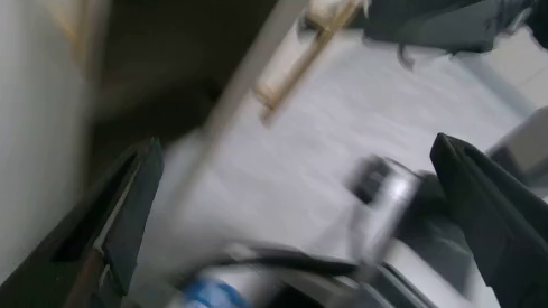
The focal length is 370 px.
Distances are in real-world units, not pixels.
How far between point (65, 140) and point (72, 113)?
0.049 meters

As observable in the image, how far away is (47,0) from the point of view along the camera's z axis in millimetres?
262

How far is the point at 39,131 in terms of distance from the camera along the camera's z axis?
14.59 inches

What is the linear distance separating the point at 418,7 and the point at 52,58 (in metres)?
0.304

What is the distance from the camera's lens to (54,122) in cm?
37.6

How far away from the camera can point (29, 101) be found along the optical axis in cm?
32.5

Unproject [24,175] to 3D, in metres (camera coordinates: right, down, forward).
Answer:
(-0.288, 0.025, 0.411)

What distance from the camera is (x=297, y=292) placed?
2.169 ft

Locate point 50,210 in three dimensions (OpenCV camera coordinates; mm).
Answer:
(-338, 85, 542)

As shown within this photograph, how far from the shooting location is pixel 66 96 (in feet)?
1.181

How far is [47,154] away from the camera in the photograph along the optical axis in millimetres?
415

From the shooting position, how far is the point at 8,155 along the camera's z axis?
362 mm

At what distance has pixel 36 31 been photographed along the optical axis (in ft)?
0.904

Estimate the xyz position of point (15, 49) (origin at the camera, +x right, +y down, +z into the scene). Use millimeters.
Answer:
(-196, -79, 273)

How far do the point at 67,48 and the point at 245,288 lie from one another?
1.485 feet
